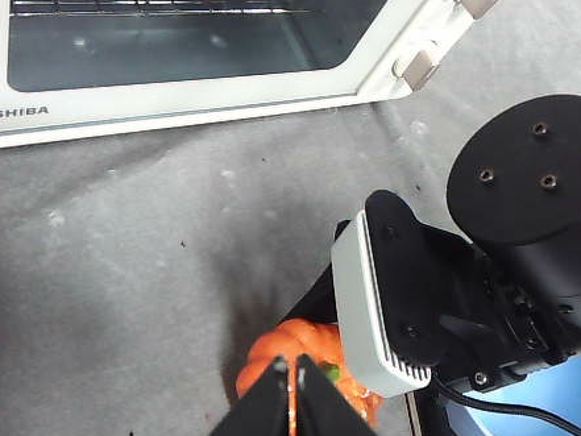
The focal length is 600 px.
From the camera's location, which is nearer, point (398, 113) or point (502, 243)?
point (502, 243)

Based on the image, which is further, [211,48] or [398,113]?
[398,113]

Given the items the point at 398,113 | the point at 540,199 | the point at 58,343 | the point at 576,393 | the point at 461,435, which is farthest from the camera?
the point at 398,113

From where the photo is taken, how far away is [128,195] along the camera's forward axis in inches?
15.51

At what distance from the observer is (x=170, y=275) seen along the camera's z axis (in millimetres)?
378

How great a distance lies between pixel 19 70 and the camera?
30.4cm

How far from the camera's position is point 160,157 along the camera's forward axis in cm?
41.9

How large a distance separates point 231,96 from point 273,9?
13.1 cm

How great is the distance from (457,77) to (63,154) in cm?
40.4

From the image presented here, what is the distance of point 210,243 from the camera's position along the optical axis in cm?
40.2

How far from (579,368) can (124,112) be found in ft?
1.18

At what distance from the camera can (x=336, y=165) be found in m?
0.49

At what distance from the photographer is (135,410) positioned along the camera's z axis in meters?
0.33

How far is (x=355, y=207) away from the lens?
47.2cm

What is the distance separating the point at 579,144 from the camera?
0.698 feet

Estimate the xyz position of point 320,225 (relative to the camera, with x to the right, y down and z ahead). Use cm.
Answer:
(2.3, 0.6, 44.9)

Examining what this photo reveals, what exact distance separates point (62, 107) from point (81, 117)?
0.02m

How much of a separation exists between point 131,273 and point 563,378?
313mm

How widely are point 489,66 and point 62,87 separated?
47.6cm

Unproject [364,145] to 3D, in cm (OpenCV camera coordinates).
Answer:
(6.3, -6.2, 51.1)

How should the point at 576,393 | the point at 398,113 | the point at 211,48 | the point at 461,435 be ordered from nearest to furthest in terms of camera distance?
the point at 461,435 < the point at 576,393 < the point at 211,48 < the point at 398,113

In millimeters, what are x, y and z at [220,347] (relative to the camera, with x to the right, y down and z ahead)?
(-43, 80, 369)

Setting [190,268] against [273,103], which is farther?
[273,103]
